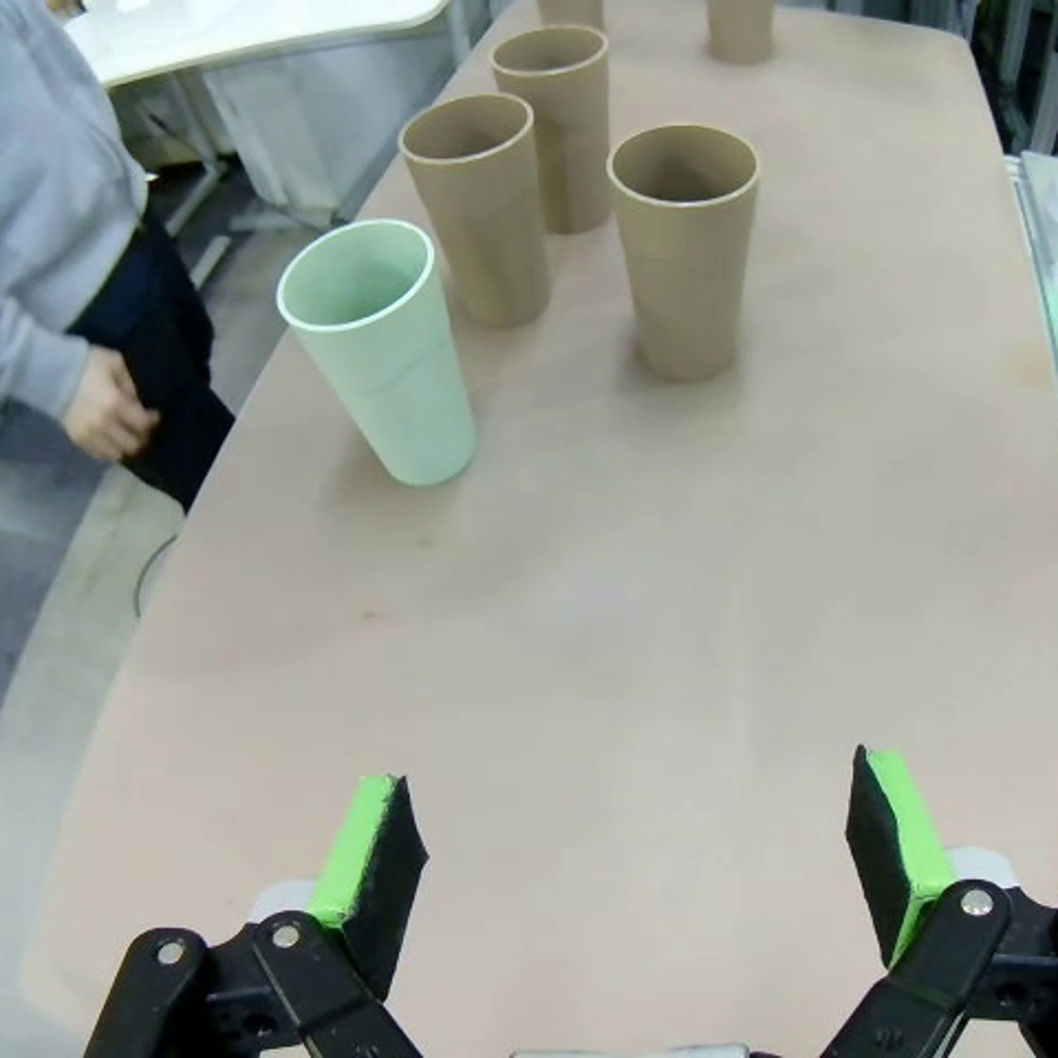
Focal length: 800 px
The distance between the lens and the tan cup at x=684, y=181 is 47.1 cm.
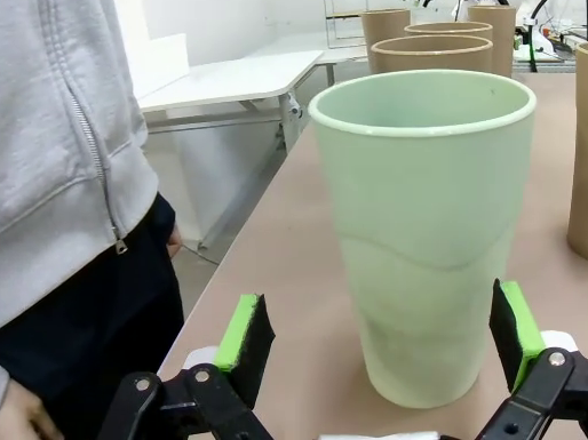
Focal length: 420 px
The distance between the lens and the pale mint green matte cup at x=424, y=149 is 11.7 cm.
